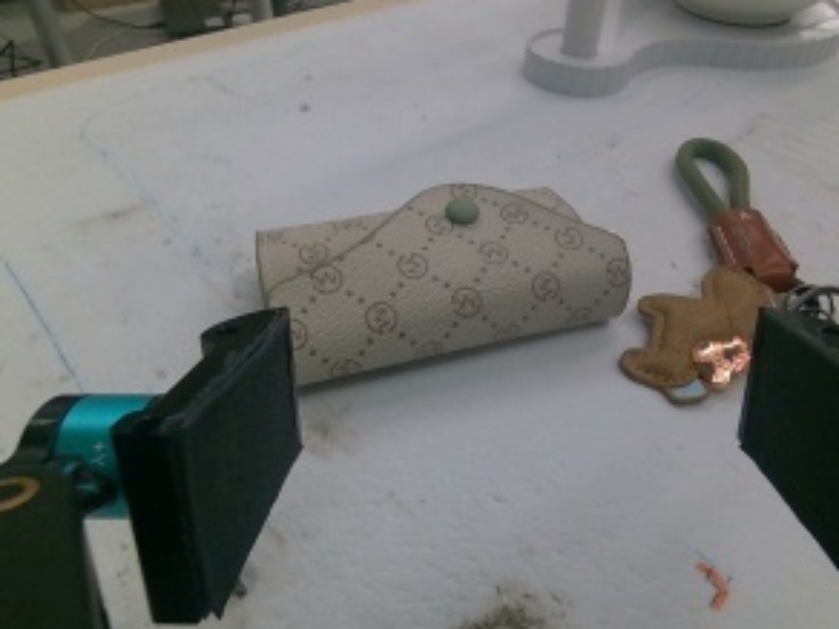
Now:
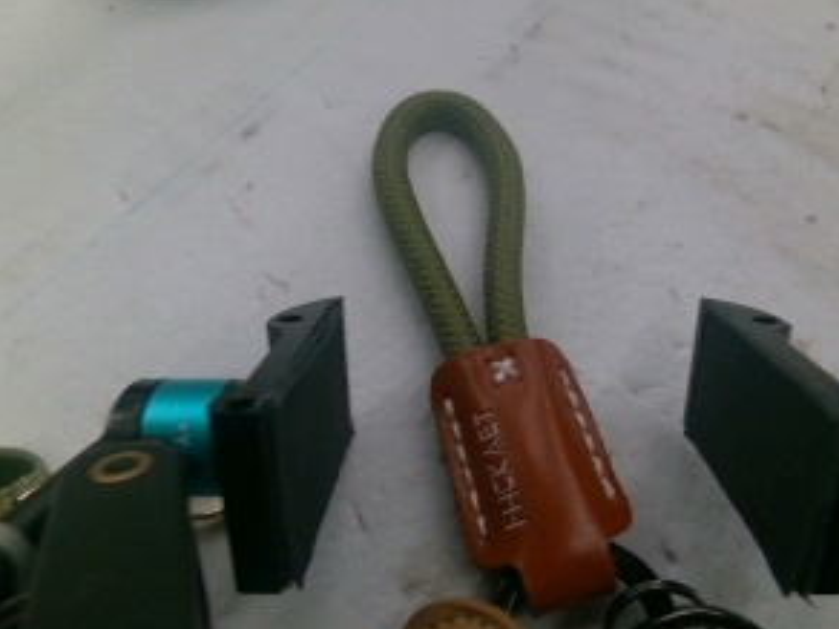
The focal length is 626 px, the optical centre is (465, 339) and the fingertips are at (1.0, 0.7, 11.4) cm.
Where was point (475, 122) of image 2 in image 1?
[726, 154]
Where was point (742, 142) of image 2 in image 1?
out of view
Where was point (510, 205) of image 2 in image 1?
[741, 191]
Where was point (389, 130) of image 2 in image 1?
[684, 150]
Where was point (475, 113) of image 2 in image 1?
[726, 151]
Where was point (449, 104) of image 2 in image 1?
[713, 145]
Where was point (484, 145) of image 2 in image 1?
[730, 165]
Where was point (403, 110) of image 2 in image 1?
[690, 143]
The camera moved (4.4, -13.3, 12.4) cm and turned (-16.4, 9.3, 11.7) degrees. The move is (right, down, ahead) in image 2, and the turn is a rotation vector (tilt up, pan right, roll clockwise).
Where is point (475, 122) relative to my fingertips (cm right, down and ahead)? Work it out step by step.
Match in image 1: (726, 154)
Lens distortion: small
With the camera's turn undone = (726, 154) rotated by (16.4, -9.3, -11.7) degrees = (577, -95)
Disparity in y = -95 - 122 = -217 px
Pixels from centre = -95 - 339 = -434 px
Depth = (focal length × move down - pixels from centre × move ahead) / disparity = (626 × (-13.3) - (-434) × 12.4) / (-217) = (-8325.8 - (-5381.6)) / (-217) = -2944.2 / (-217) = 13.6 cm
Right of the camera = (x - centre x) × depth / focal length = (475 - 465) × 13.6 / 626 = 0.2 cm
Down from the camera = (y - centre y) × depth / focal length = (122 - 339) × 13.6 / 626 = -4.7 cm
Offset = (right, down, depth) - fingertips = (0.2, -4.7, 13.6) - (1.0, 0.7, 11.4) = (-0.8, -5.4, 2.2) cm
Between the fingers? no
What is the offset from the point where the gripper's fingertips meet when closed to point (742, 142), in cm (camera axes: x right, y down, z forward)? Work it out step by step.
Match in image 1: out of view, so can't triangulate
Depth ≈ 14.4 cm
Right of the camera = (x - centre x) × depth / focal length = (742 - 465) × 14.4 / 626 = 6.4 cm
Down from the camera = (y - centre y) × depth / focal length = (142 - 339) × 14.4 / 626 = -4.5 cm
Offset = (right, down, depth) - fingertips = (6.4, -4.5, 14.4) - (1.0, 0.7, 11.4) = (5.4, -5.2, 3.0) cm
Between the fingers? no
